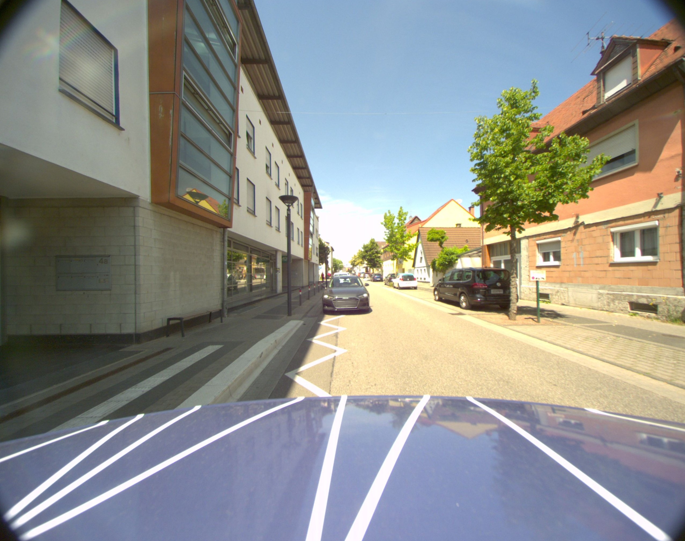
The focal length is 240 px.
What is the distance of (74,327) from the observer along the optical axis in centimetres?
495

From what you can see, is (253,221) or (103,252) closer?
(103,252)

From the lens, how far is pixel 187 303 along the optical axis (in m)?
6.56

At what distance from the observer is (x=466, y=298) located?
956 cm

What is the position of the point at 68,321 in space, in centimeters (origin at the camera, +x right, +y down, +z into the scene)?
(-554, 103, 497)

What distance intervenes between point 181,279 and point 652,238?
14.1m

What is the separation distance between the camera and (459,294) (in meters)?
10.0

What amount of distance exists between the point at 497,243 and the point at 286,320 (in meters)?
13.2

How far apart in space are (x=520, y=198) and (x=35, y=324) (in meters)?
12.4

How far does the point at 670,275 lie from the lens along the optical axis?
6.85 m

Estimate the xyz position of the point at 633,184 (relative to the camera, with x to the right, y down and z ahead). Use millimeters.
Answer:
(9261, -2734, 7708)

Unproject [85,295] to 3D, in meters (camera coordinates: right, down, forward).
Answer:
(-5.18, 0.51, 4.95)

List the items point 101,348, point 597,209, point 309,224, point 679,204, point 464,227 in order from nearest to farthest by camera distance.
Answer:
point 101,348
point 679,204
point 597,209
point 309,224
point 464,227

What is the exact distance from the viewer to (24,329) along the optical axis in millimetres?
4966

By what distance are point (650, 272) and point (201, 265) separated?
531 inches

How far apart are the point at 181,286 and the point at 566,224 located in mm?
14108

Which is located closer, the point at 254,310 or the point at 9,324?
the point at 9,324

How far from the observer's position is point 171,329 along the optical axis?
234 inches

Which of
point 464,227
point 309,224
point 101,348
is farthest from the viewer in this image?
point 464,227

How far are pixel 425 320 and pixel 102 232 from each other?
849 centimetres

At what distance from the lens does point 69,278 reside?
4.95 m

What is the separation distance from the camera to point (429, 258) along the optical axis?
26.6 metres

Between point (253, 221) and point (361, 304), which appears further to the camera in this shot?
point (253, 221)
